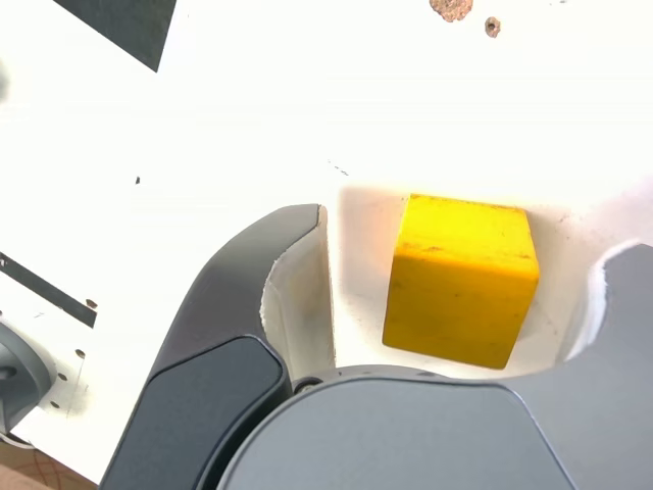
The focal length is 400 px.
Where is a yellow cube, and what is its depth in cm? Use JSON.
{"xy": [465, 271], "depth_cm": 11.6}
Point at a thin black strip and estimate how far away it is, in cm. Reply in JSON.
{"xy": [23, 276], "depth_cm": 25.7}
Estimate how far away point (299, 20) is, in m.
0.129
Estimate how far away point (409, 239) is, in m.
0.124
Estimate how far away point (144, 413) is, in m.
0.063
